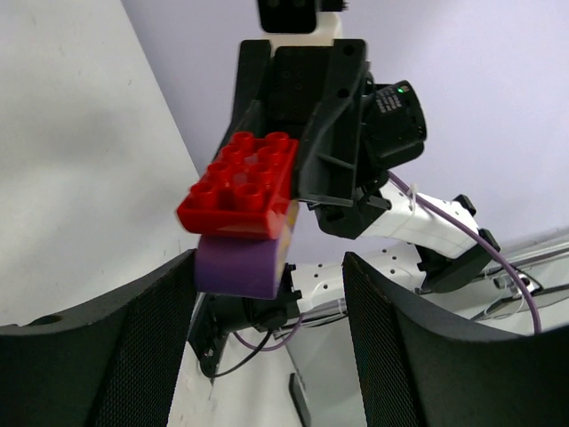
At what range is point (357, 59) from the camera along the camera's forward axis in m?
0.20

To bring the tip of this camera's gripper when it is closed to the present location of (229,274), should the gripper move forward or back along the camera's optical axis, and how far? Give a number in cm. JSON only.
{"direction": "back", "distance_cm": 2.3}

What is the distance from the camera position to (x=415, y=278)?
0.51 metres

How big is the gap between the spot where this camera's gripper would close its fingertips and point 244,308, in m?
0.41

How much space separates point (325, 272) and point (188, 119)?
0.44 m

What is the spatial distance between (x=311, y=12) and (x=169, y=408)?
23.8cm

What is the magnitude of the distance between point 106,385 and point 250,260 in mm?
61

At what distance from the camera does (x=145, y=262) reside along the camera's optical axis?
1.445ft

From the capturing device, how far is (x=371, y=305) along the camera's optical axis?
101 mm

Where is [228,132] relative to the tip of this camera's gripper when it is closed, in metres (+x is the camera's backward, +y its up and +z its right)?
(-0.030, 0.061, -0.022)

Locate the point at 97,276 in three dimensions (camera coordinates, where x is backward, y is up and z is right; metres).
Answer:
(-0.349, -0.061, -0.188)

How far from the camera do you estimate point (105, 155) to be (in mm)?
429

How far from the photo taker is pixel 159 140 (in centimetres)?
59.9

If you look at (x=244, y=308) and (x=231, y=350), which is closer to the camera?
(x=244, y=308)

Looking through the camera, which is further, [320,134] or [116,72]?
[116,72]

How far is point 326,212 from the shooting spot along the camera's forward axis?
1.115 feet

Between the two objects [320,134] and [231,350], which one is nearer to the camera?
[320,134]

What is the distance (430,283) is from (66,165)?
0.49 metres

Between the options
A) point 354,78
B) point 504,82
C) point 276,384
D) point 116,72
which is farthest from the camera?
point 276,384

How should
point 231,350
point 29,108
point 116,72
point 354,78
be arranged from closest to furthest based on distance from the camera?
point 354,78 < point 29,108 < point 116,72 < point 231,350

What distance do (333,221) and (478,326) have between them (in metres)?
0.27

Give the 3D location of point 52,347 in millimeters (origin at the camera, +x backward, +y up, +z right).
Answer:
(-56, -22, -38)

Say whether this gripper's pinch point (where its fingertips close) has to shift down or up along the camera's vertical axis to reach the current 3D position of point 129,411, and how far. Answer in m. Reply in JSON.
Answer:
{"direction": "down", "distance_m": 0.031}

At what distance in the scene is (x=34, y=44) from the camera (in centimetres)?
36.4

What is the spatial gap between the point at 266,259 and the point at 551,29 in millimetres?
826

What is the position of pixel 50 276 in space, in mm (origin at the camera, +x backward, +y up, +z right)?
(-293, -52, -199)

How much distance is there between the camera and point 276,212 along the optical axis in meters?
0.12
